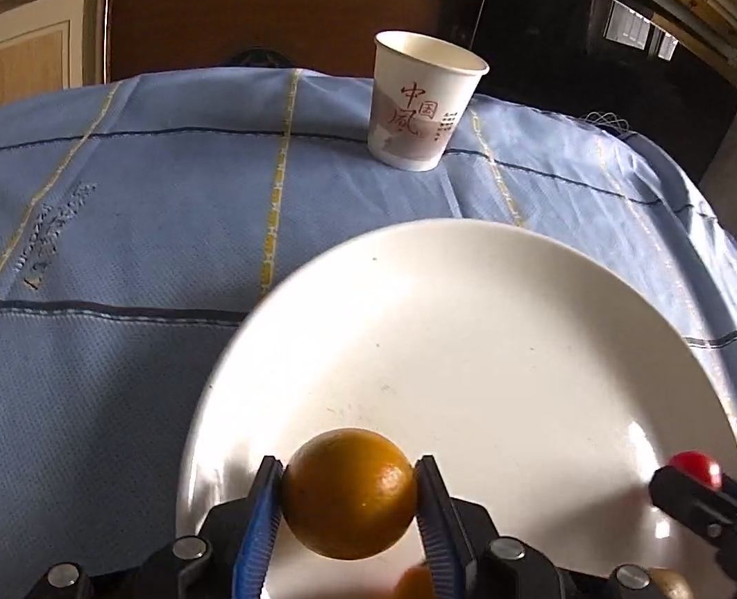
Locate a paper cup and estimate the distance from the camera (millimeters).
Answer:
(422, 107), 245 millimeters

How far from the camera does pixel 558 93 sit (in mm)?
972

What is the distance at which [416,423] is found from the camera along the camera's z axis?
160mm

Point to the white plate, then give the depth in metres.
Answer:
[491, 337], 0.194 metres

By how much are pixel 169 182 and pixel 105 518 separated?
190 mm

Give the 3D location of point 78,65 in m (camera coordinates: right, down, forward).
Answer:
(-0.665, -0.594, 0.730)

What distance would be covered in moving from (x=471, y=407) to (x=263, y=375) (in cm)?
8.8

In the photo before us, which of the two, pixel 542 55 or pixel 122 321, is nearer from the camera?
pixel 122 321

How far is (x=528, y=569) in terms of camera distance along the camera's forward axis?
6.3cm

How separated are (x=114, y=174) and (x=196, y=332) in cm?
14.3

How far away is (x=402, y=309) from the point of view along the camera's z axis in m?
0.18

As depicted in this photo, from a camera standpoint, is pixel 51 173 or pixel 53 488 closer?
pixel 53 488

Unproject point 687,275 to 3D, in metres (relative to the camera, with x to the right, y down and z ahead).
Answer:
(0.281, -0.033, 0.301)

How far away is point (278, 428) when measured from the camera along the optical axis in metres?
0.13

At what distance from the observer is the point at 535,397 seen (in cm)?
18.0

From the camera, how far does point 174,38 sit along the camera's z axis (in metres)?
0.82

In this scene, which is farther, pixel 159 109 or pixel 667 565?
pixel 159 109

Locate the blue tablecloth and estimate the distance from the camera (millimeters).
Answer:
(41, 268), 176 millimeters

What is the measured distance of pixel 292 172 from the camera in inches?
10.17

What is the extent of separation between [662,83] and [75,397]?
1.44 m
